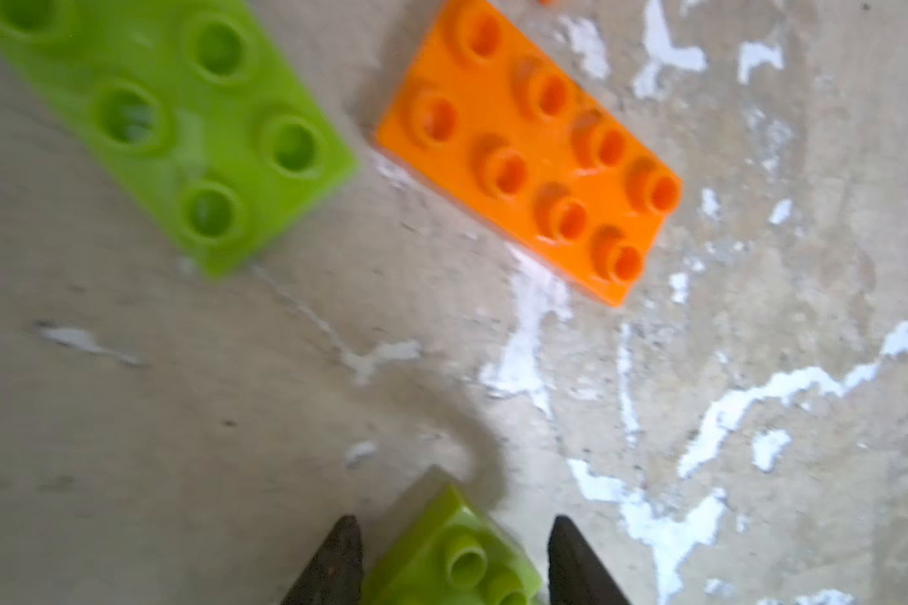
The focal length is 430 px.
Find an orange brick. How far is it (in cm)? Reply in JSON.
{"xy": [488, 123], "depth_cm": 8.2}
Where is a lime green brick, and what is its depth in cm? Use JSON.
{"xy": [106, 2], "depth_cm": 6.0}
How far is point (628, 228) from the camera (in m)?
0.10
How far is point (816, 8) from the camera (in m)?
0.12
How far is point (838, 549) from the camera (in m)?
0.16
